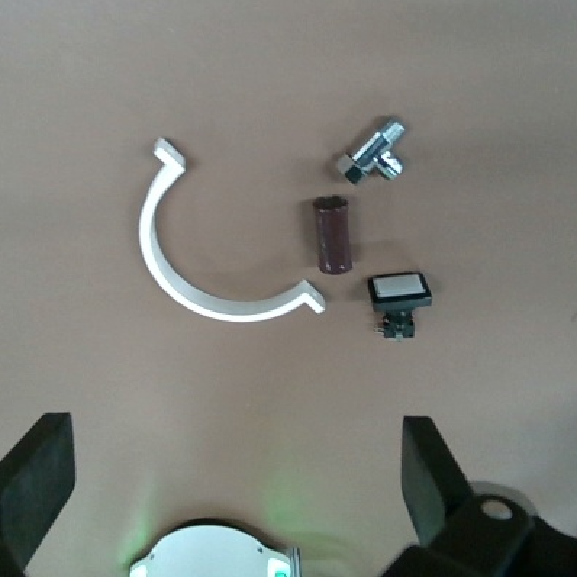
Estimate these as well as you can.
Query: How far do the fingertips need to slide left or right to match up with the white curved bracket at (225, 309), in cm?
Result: The left/right gap between the gripper fingers and the white curved bracket at (225, 309) measures 3.2 cm left.
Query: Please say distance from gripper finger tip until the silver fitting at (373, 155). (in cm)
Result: Measured from the fingertips, the silver fitting at (373, 155) is 31.6 cm away.
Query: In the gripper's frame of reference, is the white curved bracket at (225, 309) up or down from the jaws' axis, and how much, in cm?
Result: In the gripper's own frame, the vertical correction needed to align with the white curved bracket at (225, 309) is 3.3 cm down.
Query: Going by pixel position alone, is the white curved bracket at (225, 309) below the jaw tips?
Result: No.
